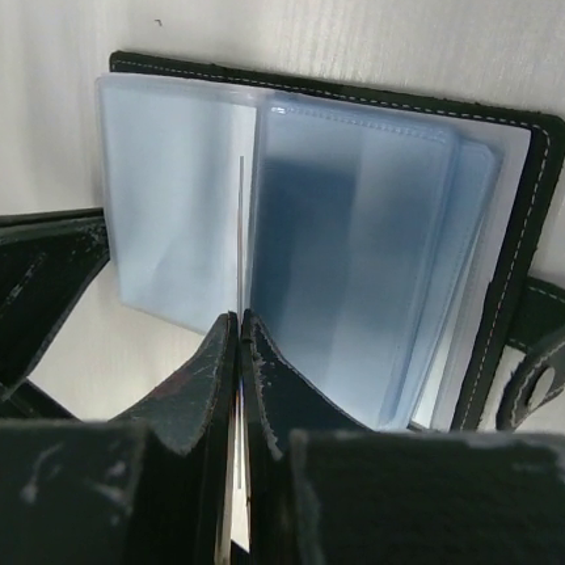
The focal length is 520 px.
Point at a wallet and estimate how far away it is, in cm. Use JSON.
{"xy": [354, 216], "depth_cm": 14.6}
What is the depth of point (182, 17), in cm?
17.4
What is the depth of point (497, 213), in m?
0.132
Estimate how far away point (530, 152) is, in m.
0.123
